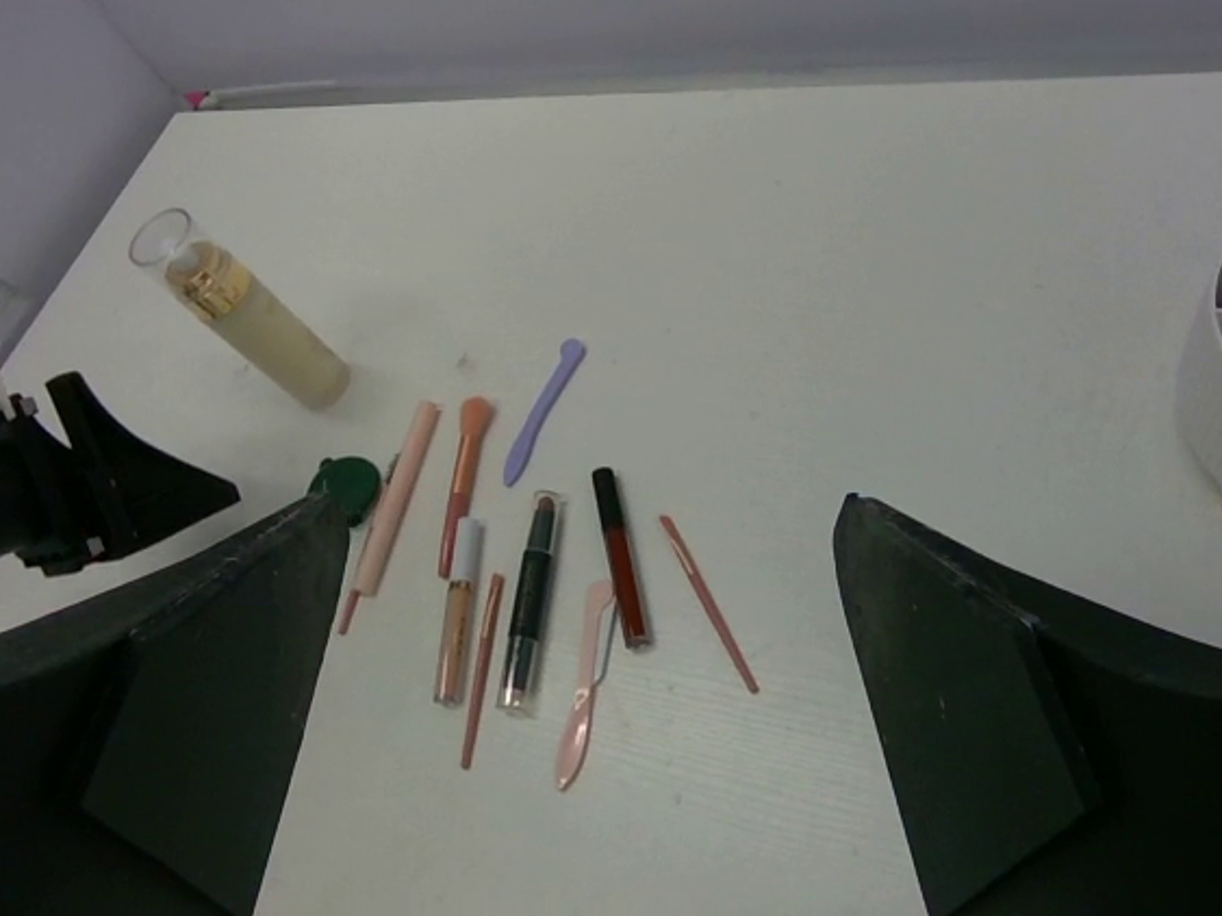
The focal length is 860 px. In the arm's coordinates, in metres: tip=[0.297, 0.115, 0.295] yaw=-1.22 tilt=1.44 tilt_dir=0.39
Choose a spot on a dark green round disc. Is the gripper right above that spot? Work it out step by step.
Dark green round disc: pixel (348, 478)
Where the gripper would land: (802, 778)
Error right in the picture ≈ -0.263 m
Error up in the picture ≈ 0.191 m
Picture right, in the arm's axes = (cos(yaw), sin(yaw)) = (cos(-1.22), sin(-1.22)) = (0.344, -0.939)
Picture up, in the arm's axes = (-sin(yaw), cos(yaw)) = (0.939, 0.344)
Move = error right · picture right + error up · picture up = -0.263 · (0.344, -0.939) + 0.191 · (0.939, 0.344) = (0.089, 0.313) m
New position = tip + move = (0.297, 0.115) + (0.089, 0.313) = (0.386, 0.428) m
Distance to move = √(0.089² + 0.313²) = 0.325 m
Lined up (within 0.02 m)? 0.325 ≥ 0.02, so no
